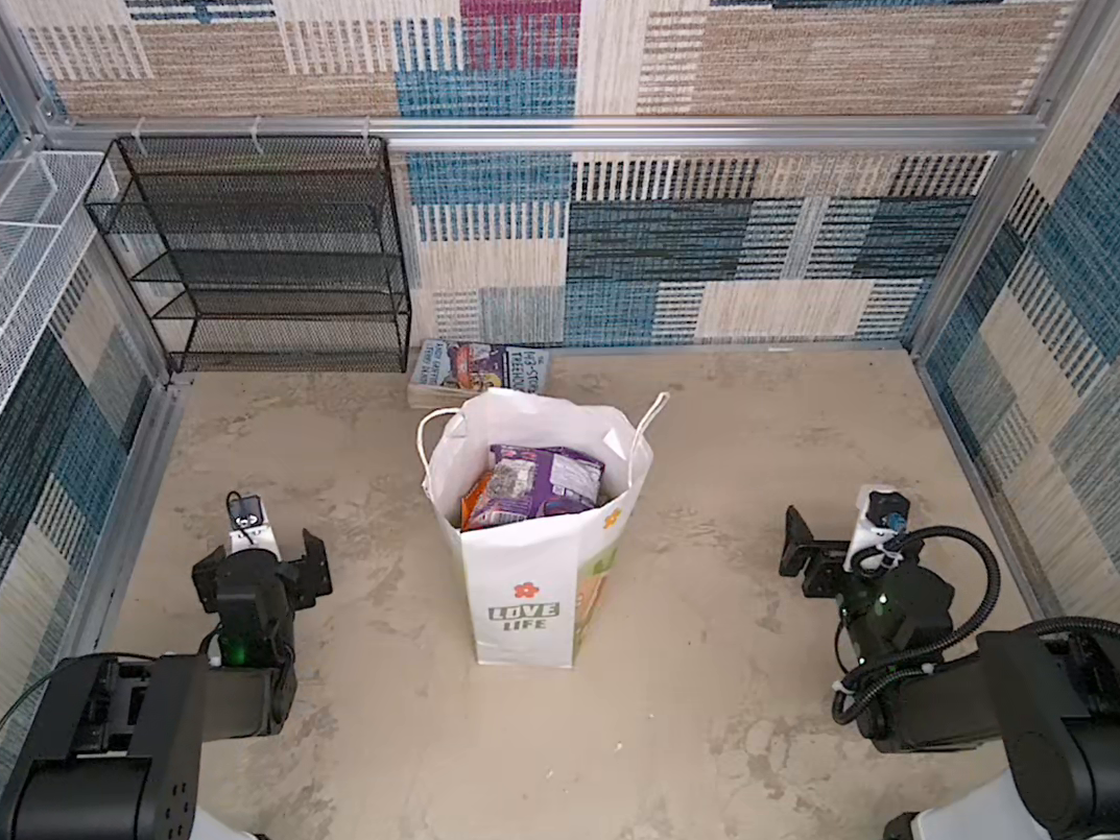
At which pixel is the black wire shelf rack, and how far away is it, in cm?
(207, 225), 108.1 cm
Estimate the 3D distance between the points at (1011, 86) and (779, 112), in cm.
27.8
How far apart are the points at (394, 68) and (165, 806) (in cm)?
79.9
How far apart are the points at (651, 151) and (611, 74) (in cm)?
13.2
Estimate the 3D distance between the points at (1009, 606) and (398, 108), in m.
0.979
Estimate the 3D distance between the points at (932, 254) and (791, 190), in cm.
25.9
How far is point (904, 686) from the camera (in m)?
0.688
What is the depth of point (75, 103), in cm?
94.2
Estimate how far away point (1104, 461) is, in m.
0.903
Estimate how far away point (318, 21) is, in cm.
87.8
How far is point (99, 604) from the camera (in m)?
1.006
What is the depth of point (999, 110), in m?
0.990
